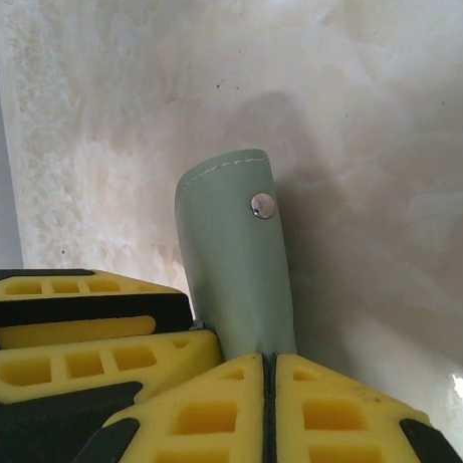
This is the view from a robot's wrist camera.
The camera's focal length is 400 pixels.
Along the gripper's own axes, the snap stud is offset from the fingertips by 0.2 cm left, 3.2 cm up and 2.7 cm forward.
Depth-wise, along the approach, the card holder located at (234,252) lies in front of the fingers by 2.2 cm.
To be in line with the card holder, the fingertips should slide 1.0 cm left.
